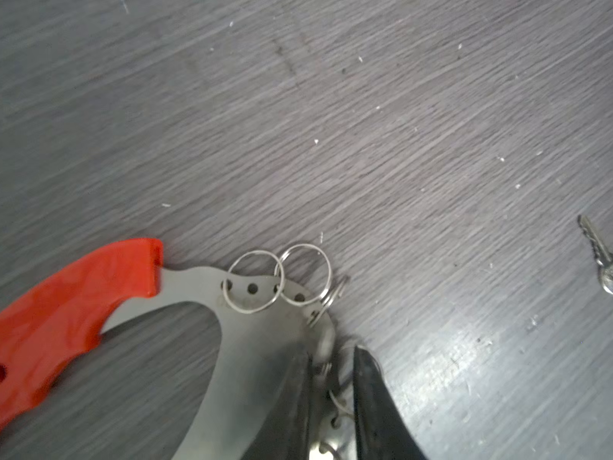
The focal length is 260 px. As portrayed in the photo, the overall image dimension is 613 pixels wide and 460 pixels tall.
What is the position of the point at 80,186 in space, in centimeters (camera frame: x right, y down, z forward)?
(-8.7, -1.6, 10.9)

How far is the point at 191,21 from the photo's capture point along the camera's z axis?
0.380 ft

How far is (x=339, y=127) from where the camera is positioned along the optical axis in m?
0.115

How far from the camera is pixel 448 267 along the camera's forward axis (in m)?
0.112

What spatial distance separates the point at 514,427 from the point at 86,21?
245 mm

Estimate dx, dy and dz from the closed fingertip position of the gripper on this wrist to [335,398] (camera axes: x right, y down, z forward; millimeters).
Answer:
(4, 16, 9)

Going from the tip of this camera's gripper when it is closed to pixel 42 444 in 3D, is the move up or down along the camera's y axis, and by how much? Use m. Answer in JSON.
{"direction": "down", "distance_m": 0.021}

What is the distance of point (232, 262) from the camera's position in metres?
0.109

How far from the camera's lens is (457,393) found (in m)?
0.107

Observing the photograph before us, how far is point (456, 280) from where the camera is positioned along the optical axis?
0.111 metres

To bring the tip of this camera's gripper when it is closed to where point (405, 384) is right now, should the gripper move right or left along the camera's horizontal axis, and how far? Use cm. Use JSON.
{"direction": "right", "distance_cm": 3.3}

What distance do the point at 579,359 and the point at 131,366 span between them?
19.3 cm

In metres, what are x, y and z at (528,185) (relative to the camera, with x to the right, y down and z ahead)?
(0.111, -0.021, 0.116)

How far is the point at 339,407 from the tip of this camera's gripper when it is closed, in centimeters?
2.1

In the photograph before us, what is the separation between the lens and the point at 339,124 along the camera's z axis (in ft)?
0.377

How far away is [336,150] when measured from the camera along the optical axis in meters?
0.114

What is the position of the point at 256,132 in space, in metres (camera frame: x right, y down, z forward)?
(-0.021, -0.040, 0.113)

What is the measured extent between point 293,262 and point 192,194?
0.160 ft

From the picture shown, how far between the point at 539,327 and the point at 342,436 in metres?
0.100

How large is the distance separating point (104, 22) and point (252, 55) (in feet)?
0.202

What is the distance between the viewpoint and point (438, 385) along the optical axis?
0.107m

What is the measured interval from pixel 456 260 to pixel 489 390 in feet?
0.179
